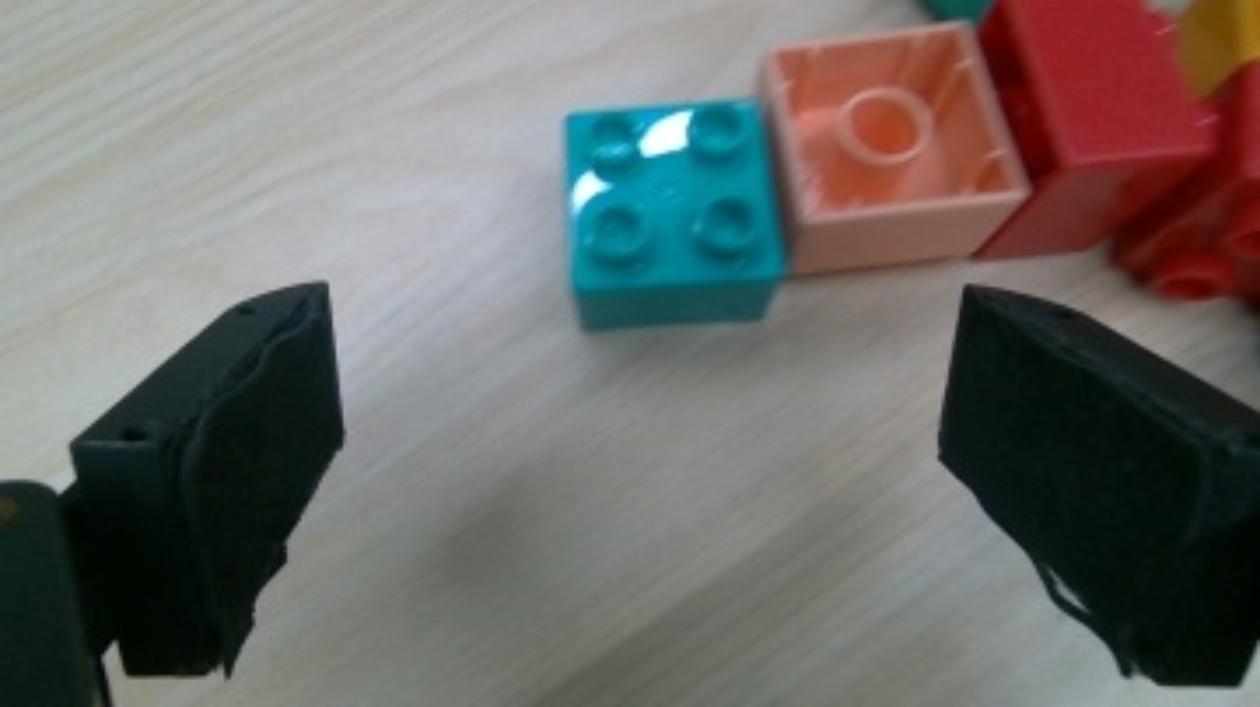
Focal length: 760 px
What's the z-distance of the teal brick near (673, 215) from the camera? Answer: 11.7 cm
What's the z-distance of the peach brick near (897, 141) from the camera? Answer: 11.8 cm
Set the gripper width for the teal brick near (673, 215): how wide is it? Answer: 3.1 cm
